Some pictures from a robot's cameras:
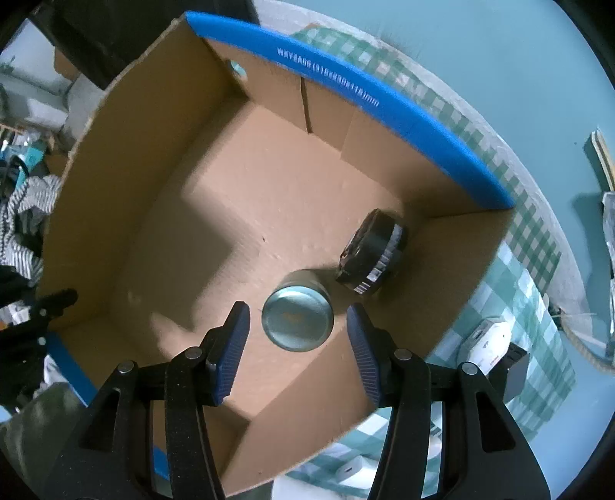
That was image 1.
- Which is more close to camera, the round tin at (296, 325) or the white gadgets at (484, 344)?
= round tin
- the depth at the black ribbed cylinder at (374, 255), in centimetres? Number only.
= 13.3
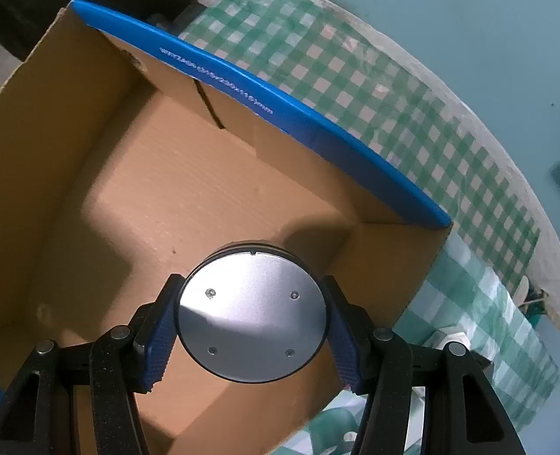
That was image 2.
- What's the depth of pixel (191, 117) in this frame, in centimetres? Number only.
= 19.0
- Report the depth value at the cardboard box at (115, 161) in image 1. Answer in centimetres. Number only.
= 13.1
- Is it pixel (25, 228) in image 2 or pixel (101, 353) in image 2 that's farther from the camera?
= pixel (25, 228) in image 2
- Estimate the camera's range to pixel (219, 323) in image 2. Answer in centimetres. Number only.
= 9.9
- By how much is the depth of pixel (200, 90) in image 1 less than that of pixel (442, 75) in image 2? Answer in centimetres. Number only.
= 31.9
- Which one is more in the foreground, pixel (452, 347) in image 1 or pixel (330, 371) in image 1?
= pixel (330, 371) in image 1
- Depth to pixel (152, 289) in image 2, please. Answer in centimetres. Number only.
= 19.2
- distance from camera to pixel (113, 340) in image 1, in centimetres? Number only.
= 19.6
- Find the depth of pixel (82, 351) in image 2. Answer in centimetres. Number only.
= 6.3
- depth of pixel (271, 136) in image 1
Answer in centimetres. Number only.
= 19.3
